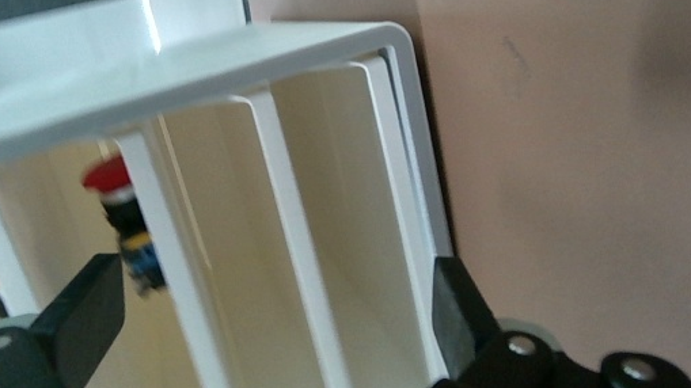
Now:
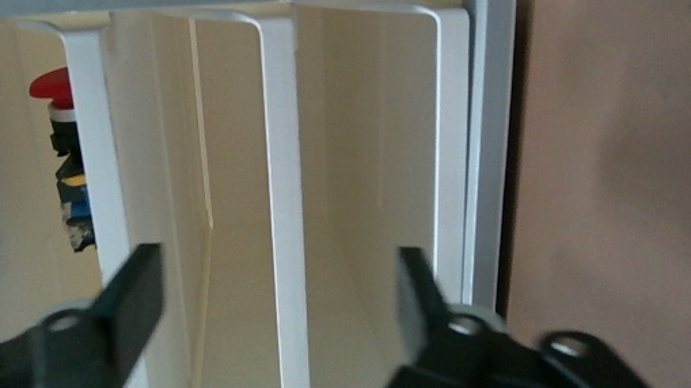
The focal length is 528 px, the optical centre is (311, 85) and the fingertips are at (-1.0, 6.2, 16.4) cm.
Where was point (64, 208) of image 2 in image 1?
[125, 265]
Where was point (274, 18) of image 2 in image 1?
[258, 93]
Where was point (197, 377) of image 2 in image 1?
[241, 384]
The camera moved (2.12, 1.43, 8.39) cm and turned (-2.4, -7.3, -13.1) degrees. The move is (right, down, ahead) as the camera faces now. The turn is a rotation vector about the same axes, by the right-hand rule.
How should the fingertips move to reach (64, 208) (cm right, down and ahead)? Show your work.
Match in image 1: (125, 265)
Lens distortion: small
Without the rotation = (125, 265) rotated by (2.4, 7.3, 13.1) degrees = (168, 197)
Parallax in x = 168 - 64 = 104 px
Pixels from centre = 168 - 311 = -143 px
Depth = (focal length * move right - pixels from centre * move ahead) / parallax = (528 * 2.12 - (-143) * 8.39) / 104 = (1119.36 - (-1199.77)) / 104 = 2319.13 / 104 = 22.3 cm
Right of the camera = (x - centre x) * depth / focal length = (64 - 311) * 22.3 / 528 = -10.4 cm
Down from the camera = (y - centre y) * depth / focal length = (208 - 85) * 22.3 / 528 = 5.2 cm
From the fingertips = (right, down, depth) - fingertips = (-10.4, 5.2, 22.3) - (-1.0, 6.2, 16.4) = (-9.4, -1.0, 5.9) cm
If I closed now, would that point be between the fingertips? no
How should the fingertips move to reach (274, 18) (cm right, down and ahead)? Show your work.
Match in image 1: (258, 93)
Lens distortion: small
Without the rotation = (258, 93) rotated by (2.4, 7.3, 13.1) degrees = (327, 67)
Parallax in x = 327 - 274 = 53 px
Pixels from centre = 327 - 311 = 16 px
Depth = (focal length * move right - pixels from centre * move ahead) / parallax = (528 * 2.12 - 16 * 8.39) / 53 = (1119.36 - 134.24) / 53 = 985.12 / 53 = 18.6 cm
Right of the camera = (x - centre x) * depth / focal length = (274 - 311) * 18.6 / 528 = -1.3 cm
Down from the camera = (y - centre y) * depth / focal length = (18 - 85) * 18.6 / 528 = -2.4 cm
From the fingertips = (right, down, depth) - fingertips = (-1.3, -2.4, 18.6) - (-1.0, 6.2, 16.4) = (-0.3, -8.6, 2.2) cm
If I closed now, would that point be between the fingertips? no
